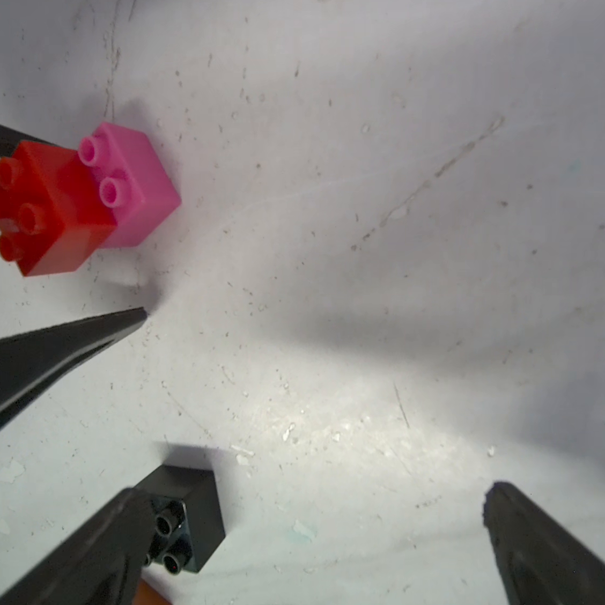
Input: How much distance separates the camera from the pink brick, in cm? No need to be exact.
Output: 13 cm
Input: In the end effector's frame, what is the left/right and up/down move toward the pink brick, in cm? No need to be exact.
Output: left: 7 cm and up: 7 cm
